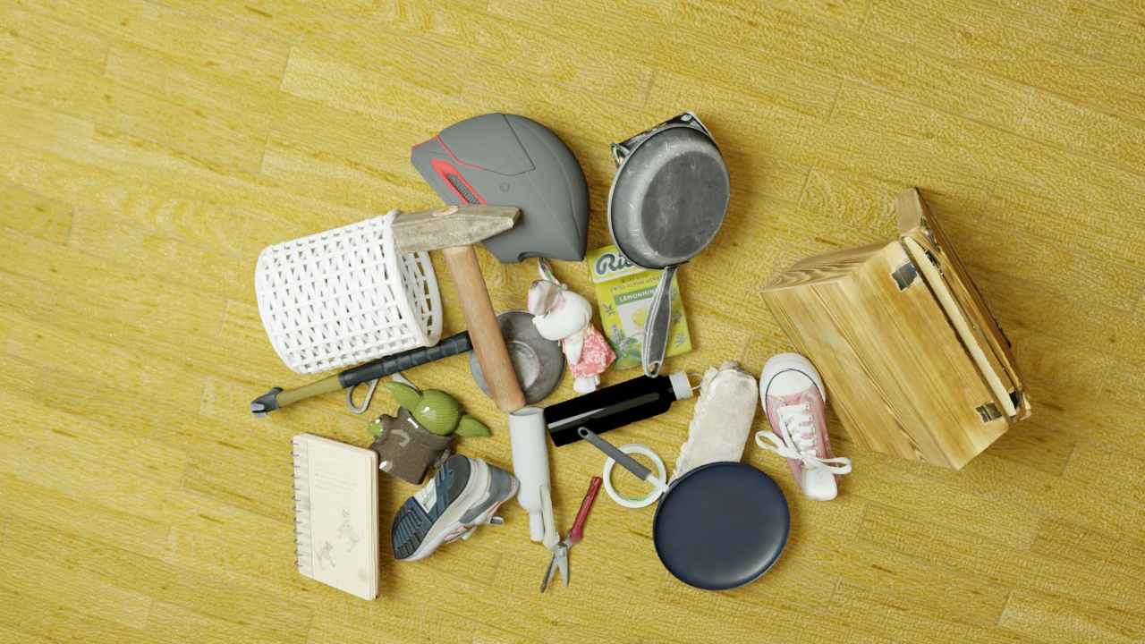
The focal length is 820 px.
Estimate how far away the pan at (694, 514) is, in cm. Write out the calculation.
Opposite edges: (582, 437), (776, 483)
Actual size across the view ≈ 28.1 cm
Size in pixels = √((776 - 582)² + (483 - 437)²) = 199 px
Distance = focal length · actual size / size in pixels = 820 · 28.1 / 199 = 115.8 cm
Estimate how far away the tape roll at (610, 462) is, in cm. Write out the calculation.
Opposite edges: (601, 476), (666, 476)
Actual size across the view ≈ 9.6 cm
Size in pixels = 666 - 601 = 65 px
Distance = focal length · actual size / size in pixels = 820 · 9.6 / 65 = 121.1 cm
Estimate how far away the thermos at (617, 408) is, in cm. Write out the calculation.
Opposite edges: (547, 428), (688, 381)
Actual size across the view ≈ 21.5 cm
Size in pixels = √((688 - 547)² + (428 - 381)²) = 149 px
Distance = focal length · actual size / size in pixels = 820 · 21.5 / 149 = 118.3 cm
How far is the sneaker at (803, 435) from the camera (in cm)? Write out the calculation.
Opposite edges: (772, 356), (822, 500)
Actual size across the view ≈ 21.2 cm
Size in pixels = √((822 - 772)² + (500 - 356)²) = 152 px
Distance = focal length · actual size / size in pixels = 820 · 21.2 / 152 = 114.4 cm
